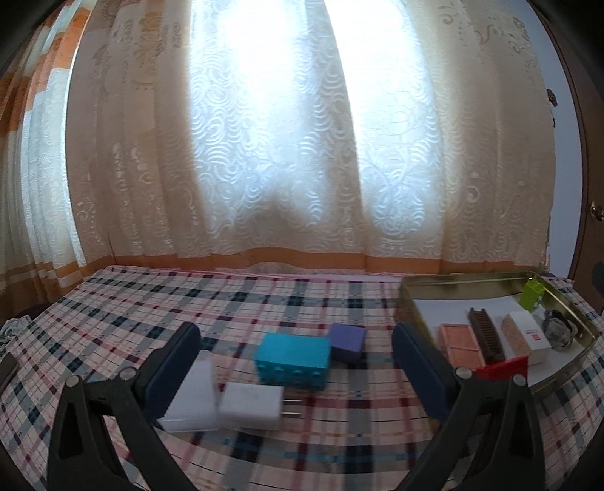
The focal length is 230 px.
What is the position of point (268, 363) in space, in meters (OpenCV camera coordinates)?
(-0.023, 0.089, 0.181)

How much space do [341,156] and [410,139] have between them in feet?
0.358

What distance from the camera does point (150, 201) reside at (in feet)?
1.256

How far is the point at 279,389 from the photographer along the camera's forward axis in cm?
16.3

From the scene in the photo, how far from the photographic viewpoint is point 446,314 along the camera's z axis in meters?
0.244

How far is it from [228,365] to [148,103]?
1.498ft

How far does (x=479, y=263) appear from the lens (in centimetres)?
33.8

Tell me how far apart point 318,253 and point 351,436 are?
0.292 meters

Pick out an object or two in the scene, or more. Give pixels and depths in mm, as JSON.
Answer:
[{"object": "white box", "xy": [194, 397], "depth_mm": 147}, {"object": "purple block", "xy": [346, 342], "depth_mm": 213}, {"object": "teal toy brick", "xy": [293, 361], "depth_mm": 180}, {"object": "white plug adapter", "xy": [252, 406], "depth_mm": 146}, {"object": "plaid tablecloth", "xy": [159, 302], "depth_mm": 317}, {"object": "pink ridged tile", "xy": [459, 342], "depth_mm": 180}]

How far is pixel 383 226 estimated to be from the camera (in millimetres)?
348

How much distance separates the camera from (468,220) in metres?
0.313

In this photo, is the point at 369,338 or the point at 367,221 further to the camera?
the point at 367,221

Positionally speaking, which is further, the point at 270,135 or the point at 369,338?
the point at 270,135

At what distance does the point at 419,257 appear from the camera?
0.357 meters

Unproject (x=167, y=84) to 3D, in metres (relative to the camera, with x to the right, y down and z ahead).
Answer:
(-0.222, -0.300, 0.268)

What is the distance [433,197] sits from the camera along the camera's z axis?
0.996 feet

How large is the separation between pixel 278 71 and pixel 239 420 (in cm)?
44.4

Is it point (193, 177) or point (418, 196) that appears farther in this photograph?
point (193, 177)
